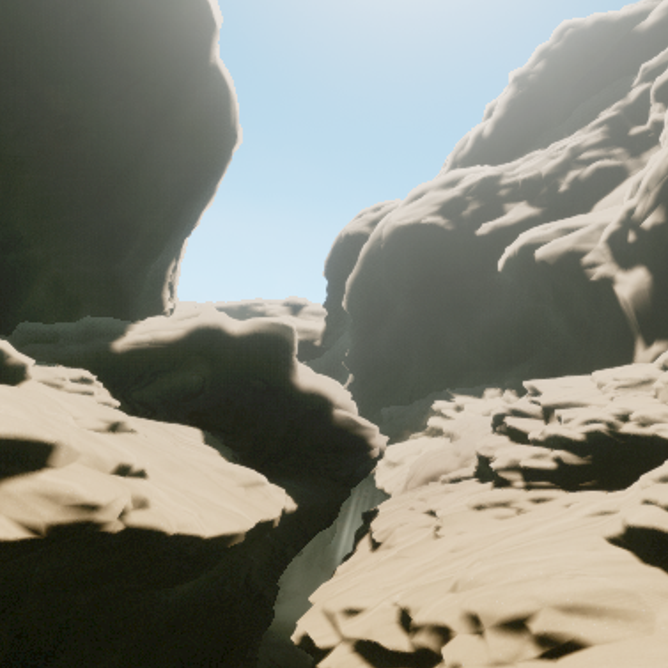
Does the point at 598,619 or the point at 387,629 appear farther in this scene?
the point at 387,629

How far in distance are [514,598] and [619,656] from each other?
161 cm

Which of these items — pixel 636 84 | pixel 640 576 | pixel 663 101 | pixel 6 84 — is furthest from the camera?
pixel 636 84

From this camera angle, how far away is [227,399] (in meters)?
20.4

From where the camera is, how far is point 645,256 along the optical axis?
33.7 meters

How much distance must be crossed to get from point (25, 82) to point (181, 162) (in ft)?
28.9

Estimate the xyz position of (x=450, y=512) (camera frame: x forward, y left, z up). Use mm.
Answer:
(14107, -2957, -4475)

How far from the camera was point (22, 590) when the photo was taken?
872cm

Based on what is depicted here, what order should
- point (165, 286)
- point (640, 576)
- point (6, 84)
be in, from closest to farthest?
point (640, 576)
point (6, 84)
point (165, 286)

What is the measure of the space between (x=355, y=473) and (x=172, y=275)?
2751 cm

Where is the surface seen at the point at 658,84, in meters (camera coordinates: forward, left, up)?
(51.64, -30.34, 23.31)

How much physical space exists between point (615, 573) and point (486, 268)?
4743 centimetres

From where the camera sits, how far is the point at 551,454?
49.2 feet

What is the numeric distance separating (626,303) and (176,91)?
28.2 meters

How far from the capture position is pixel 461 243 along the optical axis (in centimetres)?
5870

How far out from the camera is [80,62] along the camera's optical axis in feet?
101

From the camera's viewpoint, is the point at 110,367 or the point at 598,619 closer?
the point at 598,619

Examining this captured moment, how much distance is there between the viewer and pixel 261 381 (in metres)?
21.8

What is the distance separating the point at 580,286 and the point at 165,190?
27807 millimetres

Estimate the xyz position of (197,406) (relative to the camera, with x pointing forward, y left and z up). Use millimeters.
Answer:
(20289, 4781, -2567)

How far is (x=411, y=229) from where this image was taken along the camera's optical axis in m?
64.5

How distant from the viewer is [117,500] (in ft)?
29.2

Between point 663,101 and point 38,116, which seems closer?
point 38,116
